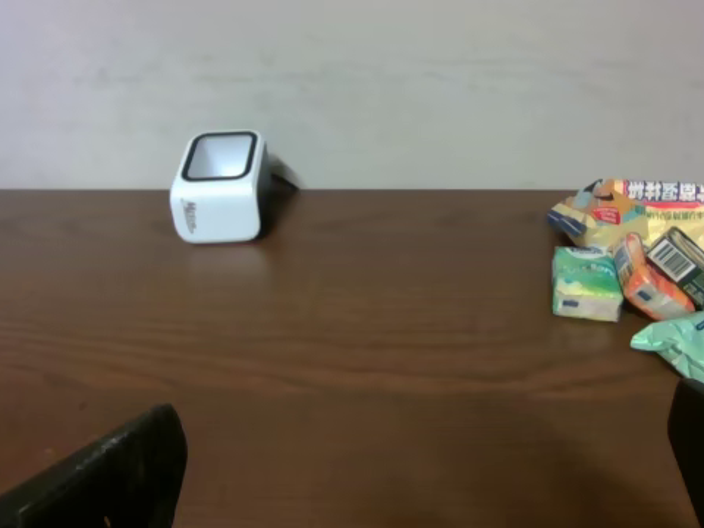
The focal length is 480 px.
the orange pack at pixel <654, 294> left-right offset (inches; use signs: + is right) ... 7.3
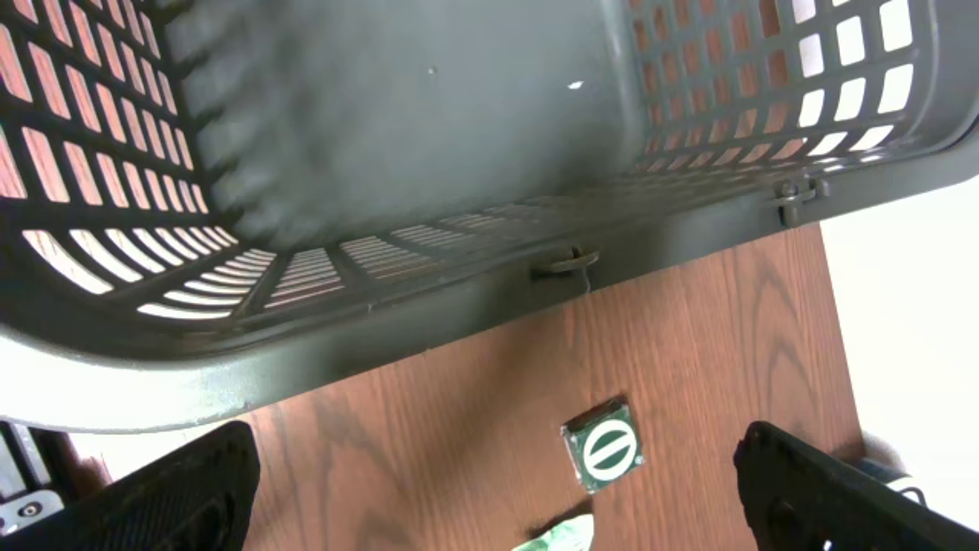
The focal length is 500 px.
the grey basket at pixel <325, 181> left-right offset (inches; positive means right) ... -4.9
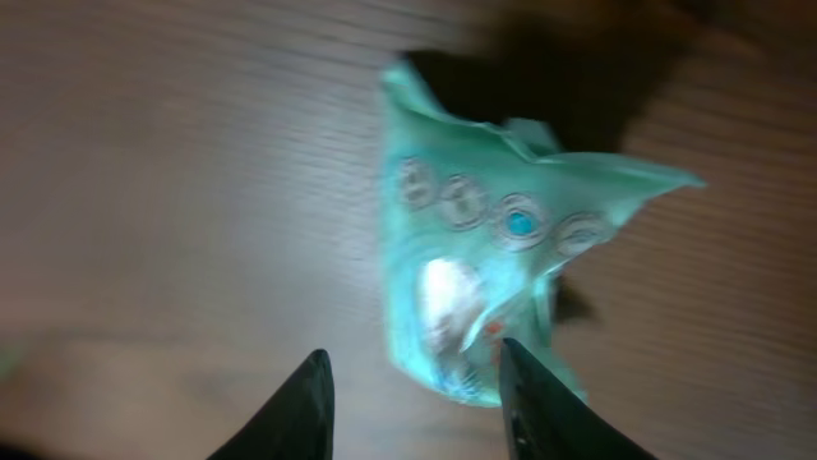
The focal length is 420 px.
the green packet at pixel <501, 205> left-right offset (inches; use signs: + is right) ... 0.9
